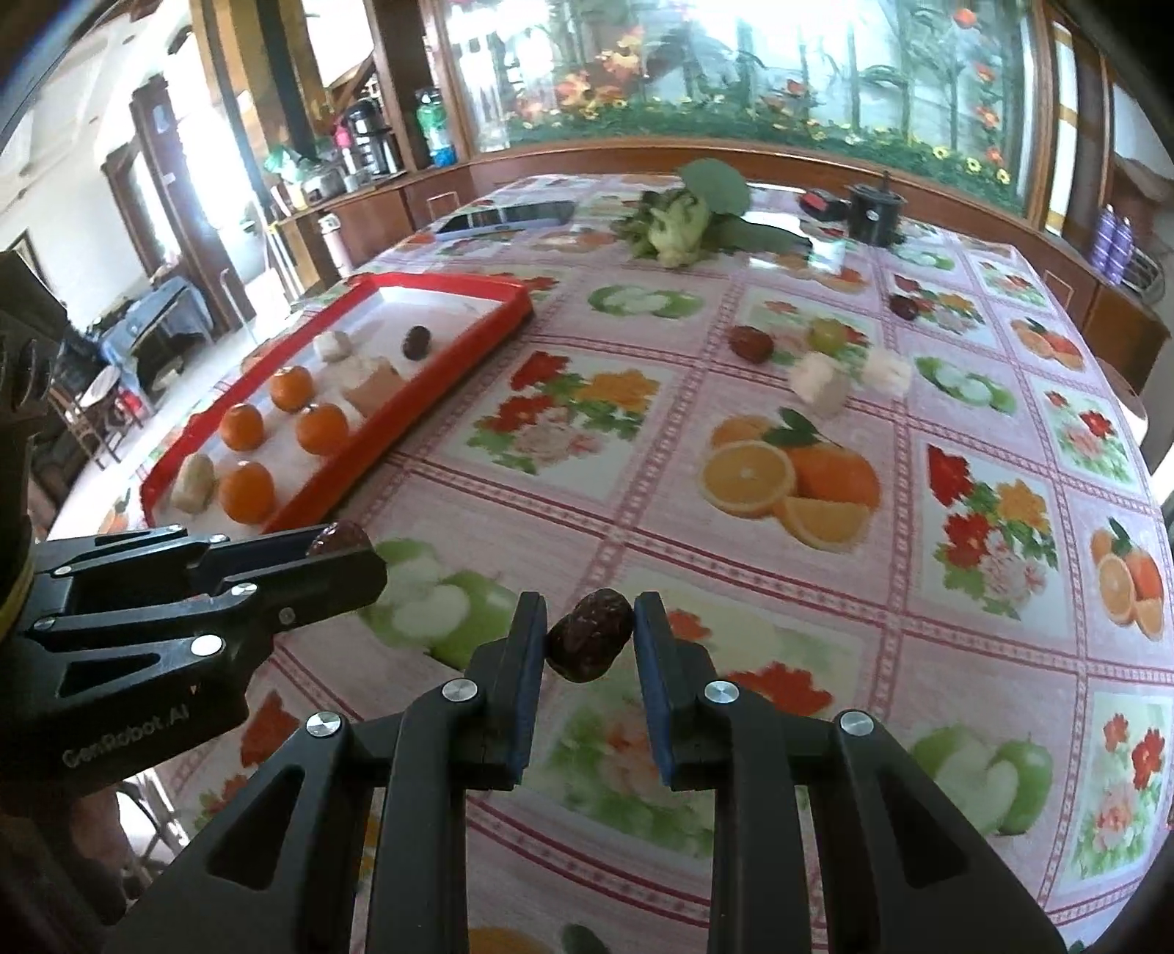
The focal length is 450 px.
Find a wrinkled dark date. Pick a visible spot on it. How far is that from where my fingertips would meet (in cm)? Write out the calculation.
Where the fingertips would meet: pixel (587, 614), depth ≈ 12.9 cm
Wrinkled dark date: pixel (588, 637), depth ≈ 10.9 cm
Ahead = object depth - fingertip depth = 10.9 - 12.9 = -2.0 cm
Right of the fingertips ≈ 0.0 cm
Down from the fingertips ≈ 0.1 cm
Straight-line distance = √(ahead² + right² + down²) = √((-2.0)² + 0.0² + 0.1²) = 2.0 cm
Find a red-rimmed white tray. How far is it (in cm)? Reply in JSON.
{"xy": [454, 310], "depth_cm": 33.3}
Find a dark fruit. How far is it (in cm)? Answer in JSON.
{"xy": [752, 346], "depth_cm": 23.5}
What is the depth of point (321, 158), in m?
1.269
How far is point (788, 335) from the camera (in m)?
0.259
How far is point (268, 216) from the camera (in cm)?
140.6
